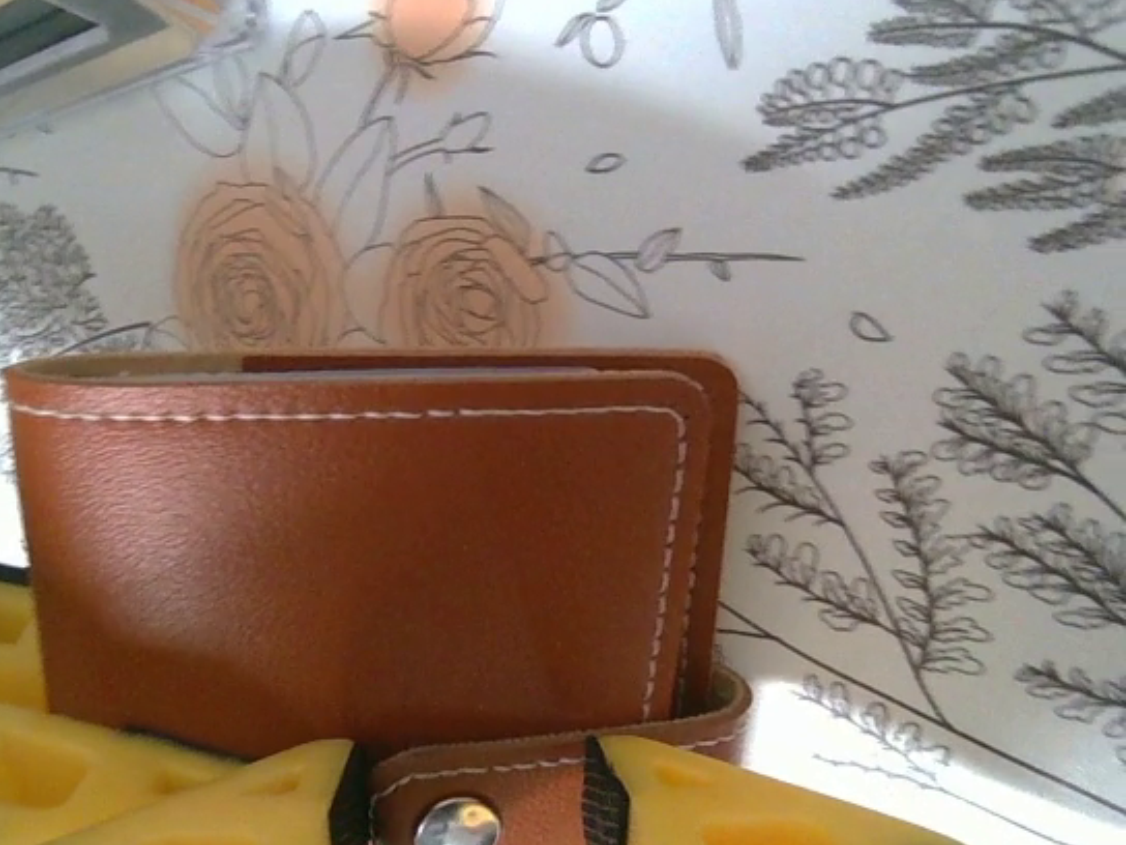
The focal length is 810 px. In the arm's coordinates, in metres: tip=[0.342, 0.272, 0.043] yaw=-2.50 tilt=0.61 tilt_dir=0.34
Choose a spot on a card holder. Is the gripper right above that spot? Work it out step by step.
Card holder: at (392, 551)
Going straight down, the gripper lands at: (480, 775)
Gap right in the image ≈ -0.006 m
Gap up in the image ≈ 0.028 m
Image right, in the arm's axes = (cos(yaw), sin(yaw)) = (cos(-2.50), sin(-2.50)) = (-0.801, -0.598)
Image up, in the arm's axes = (-sin(yaw), cos(yaw)) = (0.598, -0.801)
Move = gap right × image right + gap up × image up = -0.006 × (-0.801, -0.598) + 0.028 × (0.598, -0.801) = (0.022, -0.019) m
Target = tip + move = (0.342, 0.272) + (0.022, -0.019) = (0.364, 0.253) m
Length of the move = √(0.022² + (-0.019)²) = 0.029 m
Lined up (within 0.02 m)? 0.029 ≥ 0.02, so no
